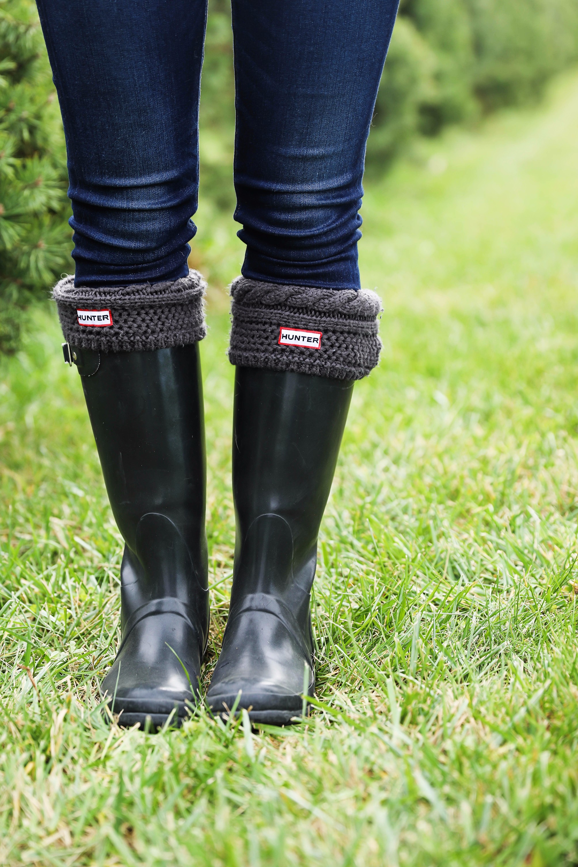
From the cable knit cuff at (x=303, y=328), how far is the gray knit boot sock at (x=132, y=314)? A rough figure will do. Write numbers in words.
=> Sixteen centimetres
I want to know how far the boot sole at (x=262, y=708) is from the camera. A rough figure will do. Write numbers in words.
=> Eighty-eight centimetres
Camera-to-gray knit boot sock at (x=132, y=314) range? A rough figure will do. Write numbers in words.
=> Ninety-two centimetres
